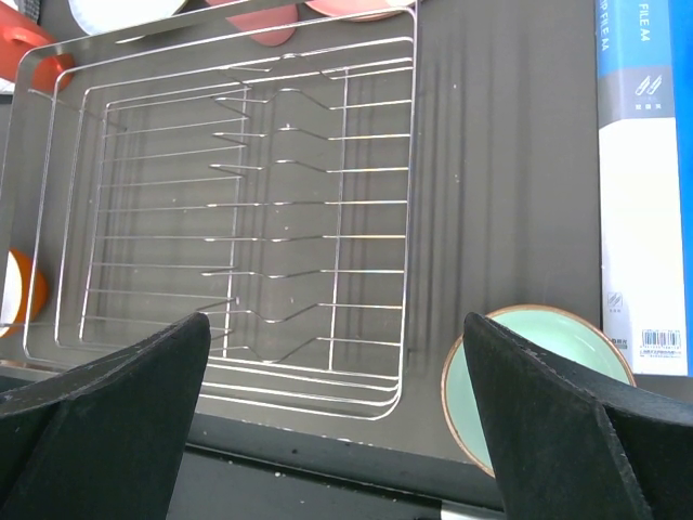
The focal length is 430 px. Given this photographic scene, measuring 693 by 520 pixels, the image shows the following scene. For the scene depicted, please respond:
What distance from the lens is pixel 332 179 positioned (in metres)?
0.41

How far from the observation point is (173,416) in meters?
0.12

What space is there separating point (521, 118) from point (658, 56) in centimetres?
10.3

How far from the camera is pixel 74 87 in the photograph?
1.805 feet

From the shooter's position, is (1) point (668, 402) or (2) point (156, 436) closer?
(1) point (668, 402)

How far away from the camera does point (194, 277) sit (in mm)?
453

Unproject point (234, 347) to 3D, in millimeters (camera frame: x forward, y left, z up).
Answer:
(426, 113, -84)

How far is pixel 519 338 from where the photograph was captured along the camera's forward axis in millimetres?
117

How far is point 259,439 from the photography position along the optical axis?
419 millimetres

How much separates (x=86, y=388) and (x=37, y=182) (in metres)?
0.61

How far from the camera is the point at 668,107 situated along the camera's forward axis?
31.4 cm

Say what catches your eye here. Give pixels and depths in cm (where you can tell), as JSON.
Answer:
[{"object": "mint-green bowl", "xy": [559, 335], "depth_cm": 28.4}, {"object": "blue-and-white file folder", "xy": [639, 184], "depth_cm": 31.4}, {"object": "silver wire rack", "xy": [217, 217]}]

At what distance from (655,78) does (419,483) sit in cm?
37.8

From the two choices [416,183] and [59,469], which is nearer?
[59,469]

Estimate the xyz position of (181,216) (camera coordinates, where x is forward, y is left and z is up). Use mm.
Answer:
(468, 183, 53)

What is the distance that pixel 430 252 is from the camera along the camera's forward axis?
37.3 centimetres

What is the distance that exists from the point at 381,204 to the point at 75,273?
38.9 centimetres

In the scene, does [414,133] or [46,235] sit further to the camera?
[46,235]
